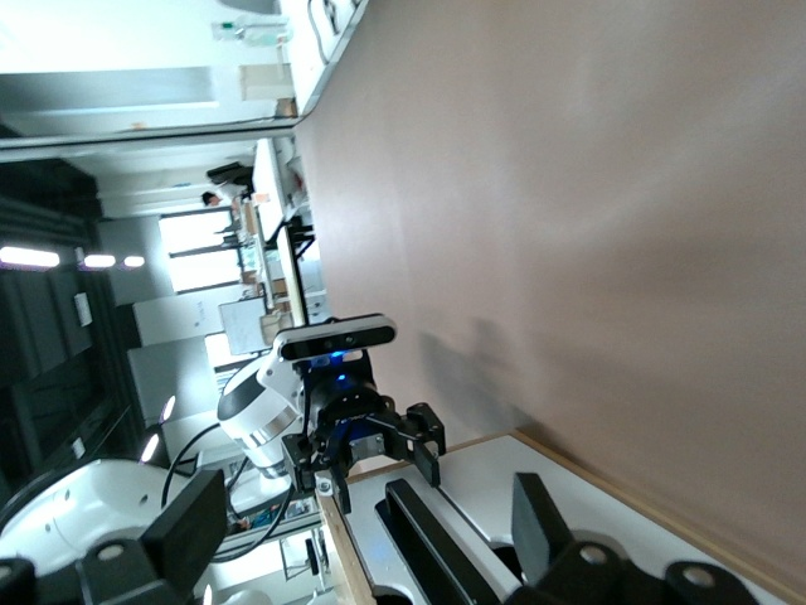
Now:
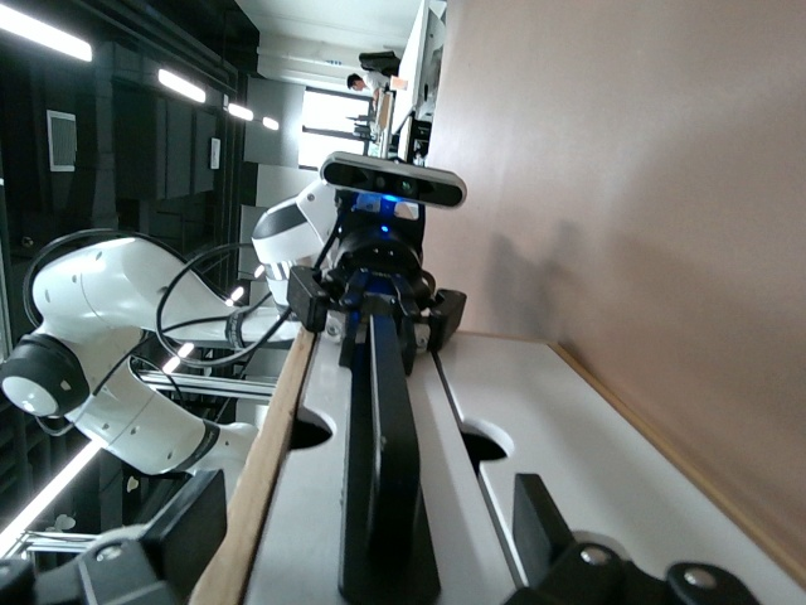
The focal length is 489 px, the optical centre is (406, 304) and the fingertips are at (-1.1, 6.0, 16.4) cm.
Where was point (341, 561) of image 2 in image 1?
out of view
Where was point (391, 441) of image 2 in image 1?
[479, 600]
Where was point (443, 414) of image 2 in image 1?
[471, 537]
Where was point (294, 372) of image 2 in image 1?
[348, 555]
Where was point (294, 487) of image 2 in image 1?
out of view
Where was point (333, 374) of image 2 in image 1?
[375, 542]
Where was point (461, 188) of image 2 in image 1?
[392, 326]
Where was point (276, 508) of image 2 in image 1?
out of view
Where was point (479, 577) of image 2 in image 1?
out of view
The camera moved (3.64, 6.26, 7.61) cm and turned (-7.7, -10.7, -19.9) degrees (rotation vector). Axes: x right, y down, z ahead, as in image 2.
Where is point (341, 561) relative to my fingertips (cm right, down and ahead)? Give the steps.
Match in image 1: out of view, so can't triangulate
Estimated depth ~ 14.6 cm
Right of the camera = (x - centre x) * depth / focal length = (341 - 406) * 14.6 / 489 = -1.9 cm
Down from the camera = (y - centre y) * depth / focal length = (561 - 304) * 14.6 / 489 = 7.7 cm
From the fingertips = (right, down, depth) - fingertips = (-1.9, 7.7, 14.6) - (-1.1, 6.0, 16.4) = (-0.8, 1.7, -1.8) cm
Would closing now pinch that exact spot? maybe
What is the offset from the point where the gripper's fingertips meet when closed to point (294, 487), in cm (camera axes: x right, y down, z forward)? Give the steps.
Match in image 1: out of view, so can't triangulate
Estimated depth ~ 18.0 cm
Right of the camera = (x - centre x) * depth / focal length = (294 - 406) * 18.0 / 489 = -4.1 cm
Down from the camera = (y - centre y) * depth / focal length = (487 - 304) * 18.0 / 489 = 6.7 cm
From the fingertips = (right, down, depth) - fingertips = (-4.1, 6.7, 18.0) - (-1.1, 6.0, 16.4) = (-3.0, 0.7, 1.6) cm
Would closing now pinch that exact spot? no
